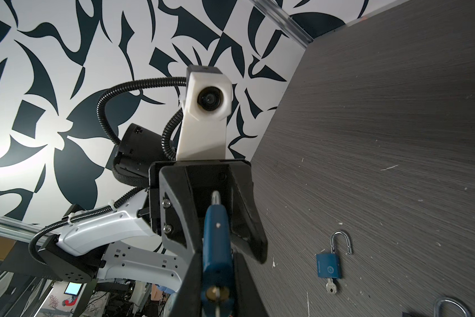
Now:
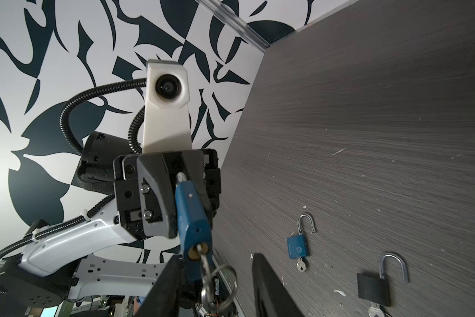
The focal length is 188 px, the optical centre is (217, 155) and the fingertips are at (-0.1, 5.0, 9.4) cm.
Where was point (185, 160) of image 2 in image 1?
[229, 174]
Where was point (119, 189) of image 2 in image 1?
[153, 196]
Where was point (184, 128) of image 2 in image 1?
[220, 139]
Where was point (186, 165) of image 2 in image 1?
[229, 179]
